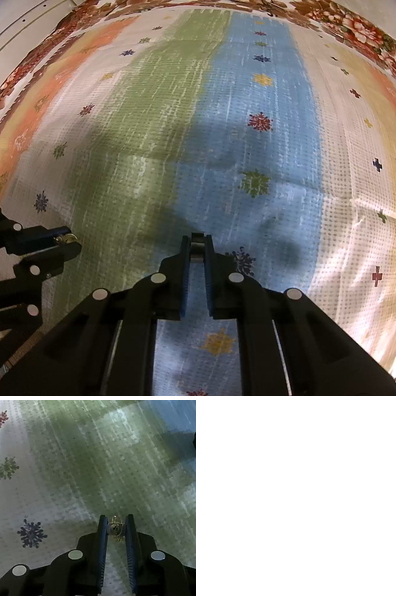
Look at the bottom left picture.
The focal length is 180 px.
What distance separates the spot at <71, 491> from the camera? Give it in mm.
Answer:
It's 133 millimeters away.
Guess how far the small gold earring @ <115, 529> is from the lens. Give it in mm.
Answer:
Estimated at 123 millimeters.
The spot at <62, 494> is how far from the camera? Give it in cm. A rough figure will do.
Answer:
The camera is 13 centimeters from the spot at <62, 494>.
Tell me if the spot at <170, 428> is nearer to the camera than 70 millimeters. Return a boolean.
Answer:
false
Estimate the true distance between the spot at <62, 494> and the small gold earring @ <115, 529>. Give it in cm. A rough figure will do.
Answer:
Just about 5 centimeters.
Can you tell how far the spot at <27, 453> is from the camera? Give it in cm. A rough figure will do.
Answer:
Roughly 14 centimeters from the viewpoint.
